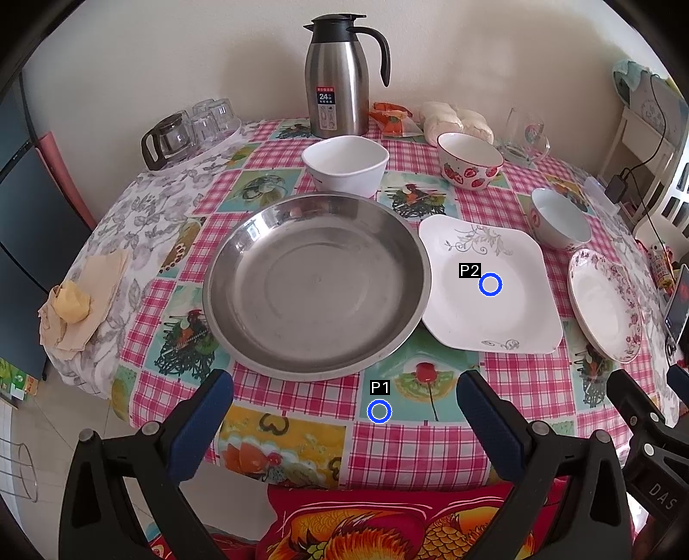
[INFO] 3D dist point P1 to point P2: 19.0 cm
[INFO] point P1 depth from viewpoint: 21.6 cm
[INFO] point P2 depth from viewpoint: 27.4 cm
